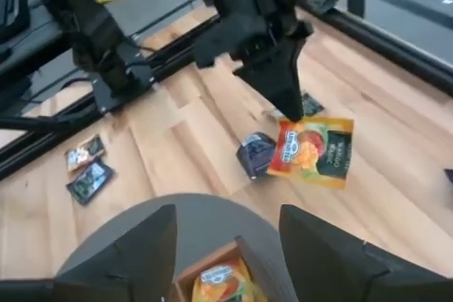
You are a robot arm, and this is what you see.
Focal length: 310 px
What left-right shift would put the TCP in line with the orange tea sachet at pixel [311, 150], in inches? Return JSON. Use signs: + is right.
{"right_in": 3.8}
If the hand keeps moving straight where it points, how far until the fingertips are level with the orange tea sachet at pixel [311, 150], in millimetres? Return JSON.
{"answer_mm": 191}
